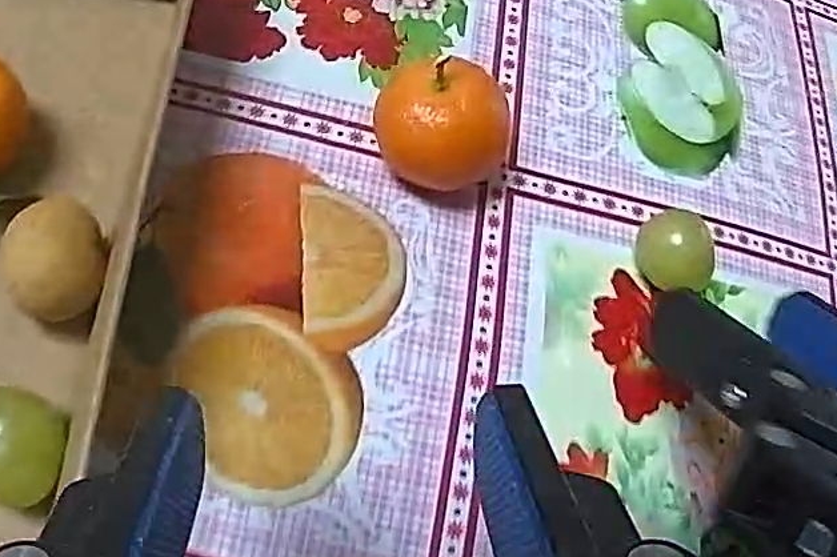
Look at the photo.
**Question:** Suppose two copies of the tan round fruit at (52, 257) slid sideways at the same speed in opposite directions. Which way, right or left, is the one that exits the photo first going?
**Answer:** Left.

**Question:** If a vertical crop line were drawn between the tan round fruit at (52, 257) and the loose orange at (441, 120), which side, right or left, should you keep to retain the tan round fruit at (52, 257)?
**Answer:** Left.

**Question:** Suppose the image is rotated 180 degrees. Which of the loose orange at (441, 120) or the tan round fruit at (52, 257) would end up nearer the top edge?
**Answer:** The tan round fruit.

